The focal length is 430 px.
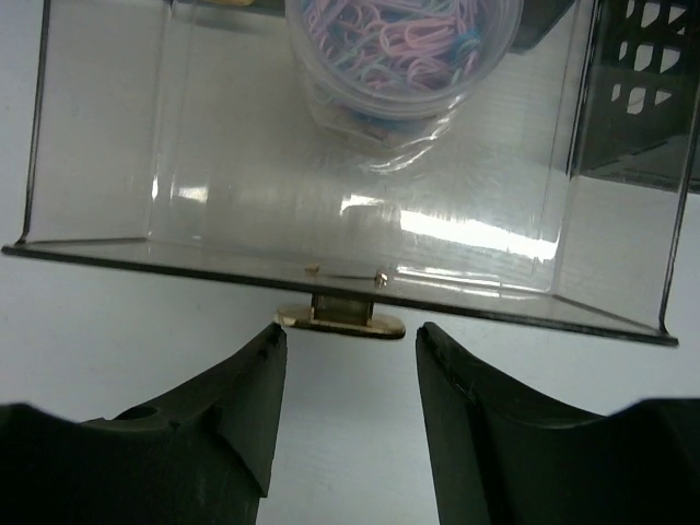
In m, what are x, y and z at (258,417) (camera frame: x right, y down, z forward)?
(-0.023, 0.036, 0.102)

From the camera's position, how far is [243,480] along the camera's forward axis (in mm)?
88

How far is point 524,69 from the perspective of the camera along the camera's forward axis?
239mm

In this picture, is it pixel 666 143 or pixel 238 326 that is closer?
pixel 666 143

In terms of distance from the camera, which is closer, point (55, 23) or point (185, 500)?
point (185, 500)

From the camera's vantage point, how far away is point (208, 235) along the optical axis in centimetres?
24.2

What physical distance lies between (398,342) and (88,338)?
0.581 feet

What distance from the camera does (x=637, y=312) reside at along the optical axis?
24.2 centimetres

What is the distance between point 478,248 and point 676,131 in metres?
0.10

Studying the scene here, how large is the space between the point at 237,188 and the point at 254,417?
0.556ft

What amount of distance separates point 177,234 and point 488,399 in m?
0.21

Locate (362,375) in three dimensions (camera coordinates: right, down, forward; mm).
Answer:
(4, 62, 244)

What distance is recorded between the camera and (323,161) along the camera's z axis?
24.1 centimetres

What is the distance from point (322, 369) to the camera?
0.24m

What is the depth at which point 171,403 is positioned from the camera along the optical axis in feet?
0.27

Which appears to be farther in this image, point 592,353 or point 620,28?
point 592,353

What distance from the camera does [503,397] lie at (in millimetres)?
82

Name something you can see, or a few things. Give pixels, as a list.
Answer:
- clear drawer (164,163)
